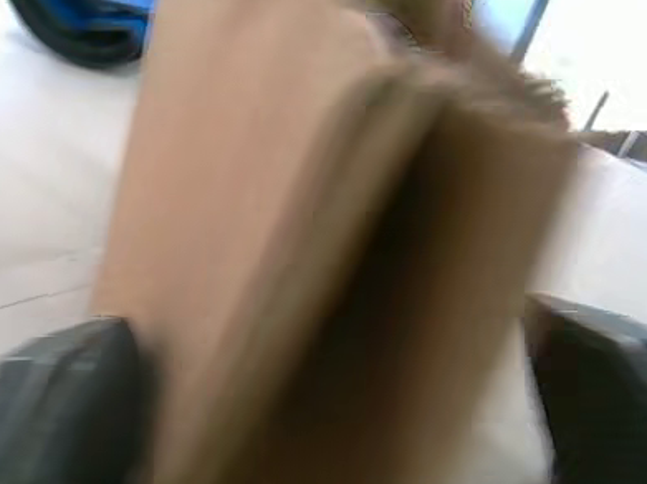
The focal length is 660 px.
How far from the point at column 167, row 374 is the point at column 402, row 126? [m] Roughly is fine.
0.04 m
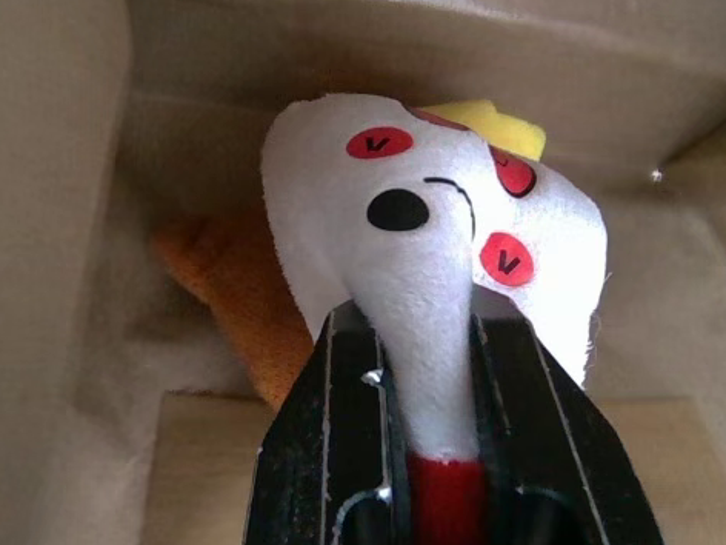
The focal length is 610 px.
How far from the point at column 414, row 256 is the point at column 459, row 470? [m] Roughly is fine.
0.03 m
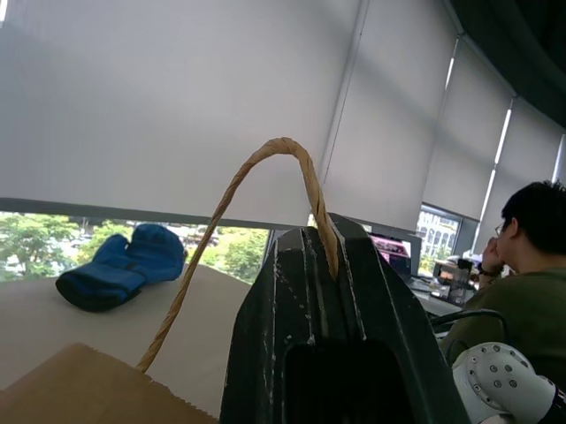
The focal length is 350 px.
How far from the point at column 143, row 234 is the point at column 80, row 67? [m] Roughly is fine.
0.42 m
